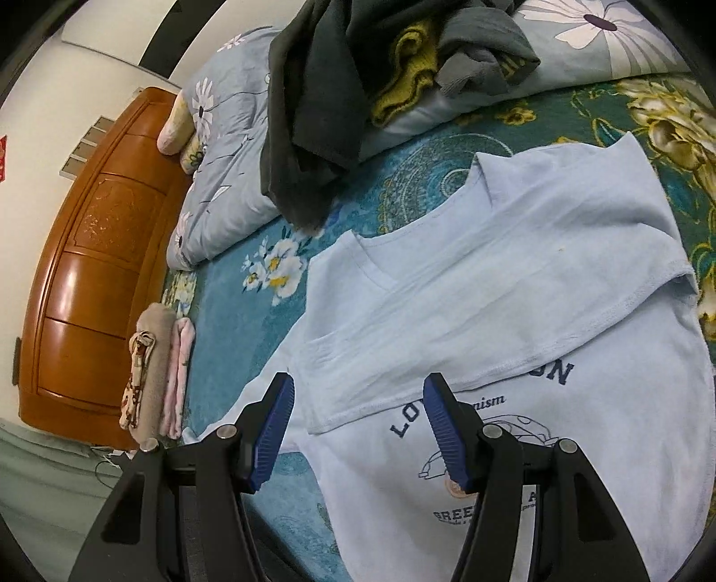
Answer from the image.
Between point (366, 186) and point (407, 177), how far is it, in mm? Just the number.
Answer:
54
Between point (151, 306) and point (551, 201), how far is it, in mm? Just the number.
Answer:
730
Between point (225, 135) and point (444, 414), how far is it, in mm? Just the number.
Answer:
796
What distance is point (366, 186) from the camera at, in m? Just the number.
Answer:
0.290
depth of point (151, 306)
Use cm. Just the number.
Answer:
52.3
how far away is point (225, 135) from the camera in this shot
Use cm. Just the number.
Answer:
57.6
